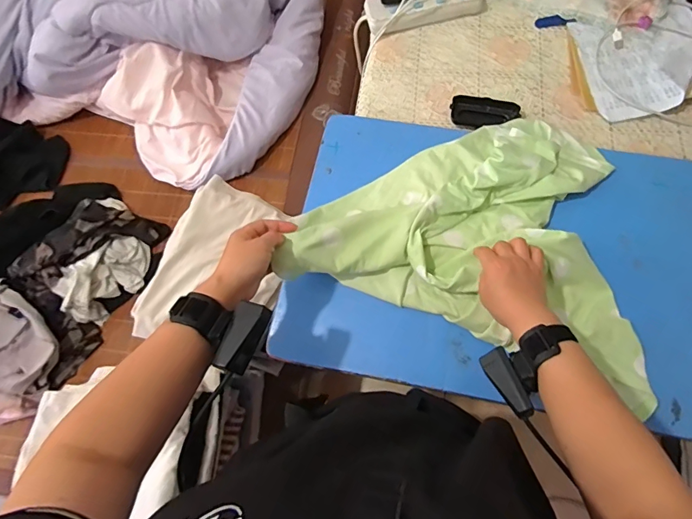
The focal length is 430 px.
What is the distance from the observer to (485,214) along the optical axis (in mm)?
599

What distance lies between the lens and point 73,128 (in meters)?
1.259

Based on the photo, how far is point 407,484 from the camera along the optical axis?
0.218 metres

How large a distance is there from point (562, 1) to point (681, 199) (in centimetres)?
42.1

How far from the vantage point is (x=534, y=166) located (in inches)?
22.96

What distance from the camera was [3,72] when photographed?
111.3 cm

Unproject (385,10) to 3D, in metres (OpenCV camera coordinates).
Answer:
(0.072, -0.447, 0.735)

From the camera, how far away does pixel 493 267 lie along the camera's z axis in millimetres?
483

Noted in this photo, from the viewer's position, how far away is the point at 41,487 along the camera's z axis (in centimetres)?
34.2

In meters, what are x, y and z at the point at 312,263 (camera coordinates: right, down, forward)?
(-0.041, 0.004, 0.563)

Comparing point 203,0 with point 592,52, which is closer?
point 592,52

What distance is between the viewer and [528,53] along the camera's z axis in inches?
27.95

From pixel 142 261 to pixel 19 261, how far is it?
0.242m

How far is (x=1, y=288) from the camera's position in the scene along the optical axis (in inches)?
40.21

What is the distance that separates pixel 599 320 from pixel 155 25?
1119mm

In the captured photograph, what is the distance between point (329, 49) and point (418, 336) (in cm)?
92.5

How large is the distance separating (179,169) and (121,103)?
20.1 centimetres

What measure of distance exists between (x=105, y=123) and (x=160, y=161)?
0.255 metres

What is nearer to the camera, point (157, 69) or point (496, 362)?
point (496, 362)

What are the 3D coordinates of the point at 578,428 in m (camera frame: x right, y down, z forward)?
(0.198, 0.143, 0.349)

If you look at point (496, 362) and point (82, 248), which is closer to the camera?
point (496, 362)

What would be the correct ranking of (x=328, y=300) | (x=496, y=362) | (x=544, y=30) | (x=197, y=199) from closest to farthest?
(x=496, y=362)
(x=328, y=300)
(x=544, y=30)
(x=197, y=199)

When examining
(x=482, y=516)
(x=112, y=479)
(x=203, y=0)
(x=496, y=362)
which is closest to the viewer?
(x=482, y=516)
